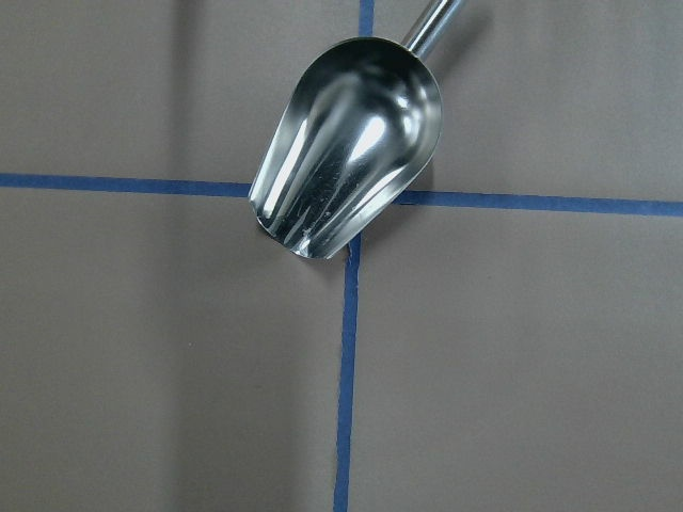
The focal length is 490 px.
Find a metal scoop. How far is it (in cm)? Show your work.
Pixel: (352, 149)
Opposite edges: (295, 87), (433, 153)
Size in the image = √((433 - 295)² + (153 - 87)²) = 153 px
Actual size ≈ 9.9 cm
Distance from the camera = focal length × actual size / size in the image = 490 × 9.9 / 153 = 31.7 cm
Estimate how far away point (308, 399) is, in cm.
34.9
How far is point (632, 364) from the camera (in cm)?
34.2
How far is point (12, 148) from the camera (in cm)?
36.0
